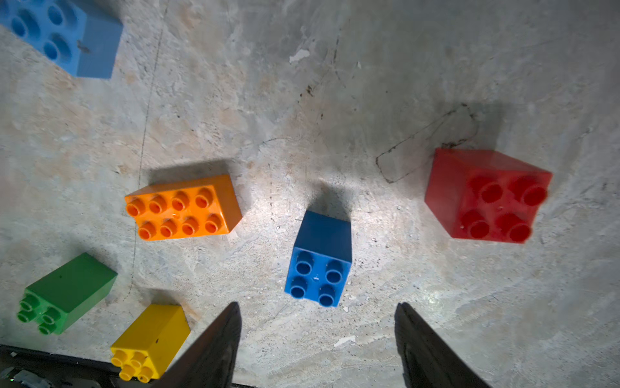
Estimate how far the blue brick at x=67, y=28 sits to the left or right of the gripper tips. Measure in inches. 4.7 inches left, approximately.
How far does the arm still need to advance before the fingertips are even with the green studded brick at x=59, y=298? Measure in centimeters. 4.6 centimeters in the pointing direction.
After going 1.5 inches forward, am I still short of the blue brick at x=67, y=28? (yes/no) Yes.
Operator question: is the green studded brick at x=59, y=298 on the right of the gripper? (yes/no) No.
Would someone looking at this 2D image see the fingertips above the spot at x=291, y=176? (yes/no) No.
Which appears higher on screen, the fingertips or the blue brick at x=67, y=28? The blue brick at x=67, y=28 is higher in the image.
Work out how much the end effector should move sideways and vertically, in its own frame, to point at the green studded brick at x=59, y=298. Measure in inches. Shift 7.4 inches left and 1.9 inches down.
